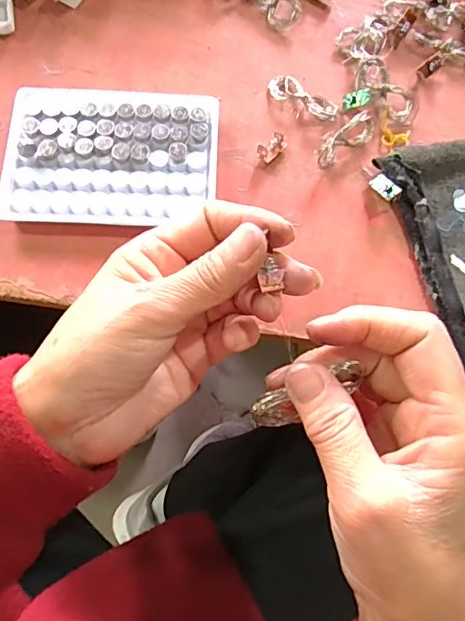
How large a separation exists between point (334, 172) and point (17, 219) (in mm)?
201

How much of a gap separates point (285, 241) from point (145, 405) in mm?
93

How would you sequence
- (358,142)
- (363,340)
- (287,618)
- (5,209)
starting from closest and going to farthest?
(363,340) < (5,209) < (358,142) < (287,618)

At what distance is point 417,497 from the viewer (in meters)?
0.17

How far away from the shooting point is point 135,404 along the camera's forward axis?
0.689 feet

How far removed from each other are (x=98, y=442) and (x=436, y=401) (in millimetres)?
133

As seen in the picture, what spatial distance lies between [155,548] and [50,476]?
0.21m

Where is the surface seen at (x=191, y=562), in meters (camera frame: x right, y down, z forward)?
(-0.031, 0.186, 0.363)

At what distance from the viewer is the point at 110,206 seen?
29.7cm

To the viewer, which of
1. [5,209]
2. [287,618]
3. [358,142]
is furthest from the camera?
[287,618]

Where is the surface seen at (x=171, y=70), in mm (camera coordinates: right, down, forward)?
(-43, -168, 343)

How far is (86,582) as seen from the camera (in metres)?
0.33

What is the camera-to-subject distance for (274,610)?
0.37m

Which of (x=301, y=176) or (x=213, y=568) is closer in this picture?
(x=301, y=176)

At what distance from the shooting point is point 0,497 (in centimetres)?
18.7

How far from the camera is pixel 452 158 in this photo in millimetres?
310

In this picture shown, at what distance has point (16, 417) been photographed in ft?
0.60

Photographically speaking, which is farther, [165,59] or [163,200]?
[165,59]

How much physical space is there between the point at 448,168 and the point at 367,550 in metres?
0.24

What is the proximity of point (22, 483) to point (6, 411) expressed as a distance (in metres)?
0.03

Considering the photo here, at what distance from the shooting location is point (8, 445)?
0.598ft

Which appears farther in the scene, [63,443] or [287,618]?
[287,618]

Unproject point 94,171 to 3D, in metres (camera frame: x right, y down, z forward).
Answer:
(-0.086, -0.086, 0.303)
